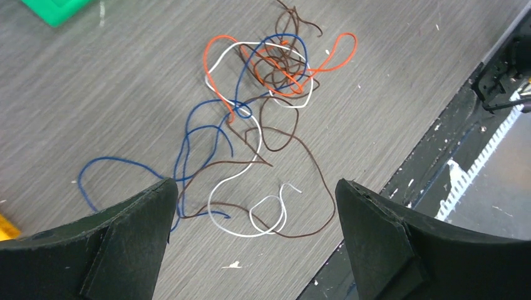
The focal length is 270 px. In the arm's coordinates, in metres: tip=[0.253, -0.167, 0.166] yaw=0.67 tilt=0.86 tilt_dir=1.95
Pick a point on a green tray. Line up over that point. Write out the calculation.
Green tray: pixel (57, 15)
Going straight down, the gripper lands at: (217, 158)
Error right in the image ≈ -0.131 m
Error up in the image ≈ 0.122 m
Image right, in the arm's axes = (cos(yaw), sin(yaw)) = (cos(0.67), sin(0.67)) = (0.784, 0.621)
Image up, in the arm's axes = (-sin(yaw), cos(yaw)) = (-0.621, 0.784)
Move = error right * image right + error up * image up = -0.131 * (0.784, 0.621) + 0.122 * (-0.621, 0.784) = (-0.178, 0.014) m
New position = tip + move = (0.253, -0.167) + (-0.178, 0.014) = (0.075, -0.153) m
Distance to move = sqrt((-0.178)^2 + 0.014^2) = 0.179 m
Lined up before moving (within 0.02 m)? 0.179 >= 0.02, so no
